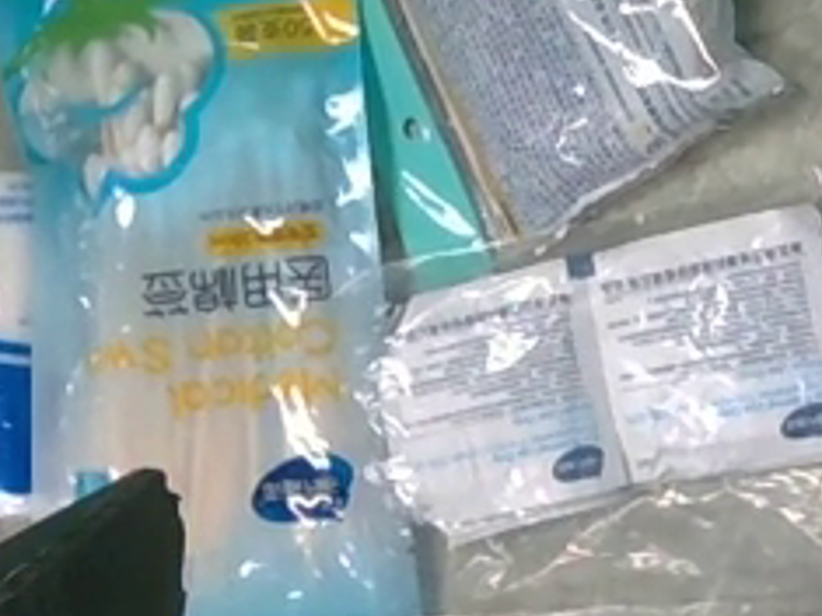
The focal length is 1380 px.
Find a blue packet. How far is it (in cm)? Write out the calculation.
Location: (180, 85)
Edge pixels: (31, 346), (379, 307)
Size in the image = √((379 − 31)² + (346 − 307)²) = 350 px
Actual size ≈ 8.4 cm
Distance from the camera = focal length × actual size / size in the image = 1380 × 8.4 / 350 = 33.1 cm
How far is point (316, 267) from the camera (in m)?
0.311
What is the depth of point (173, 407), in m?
0.312
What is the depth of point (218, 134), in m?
0.311
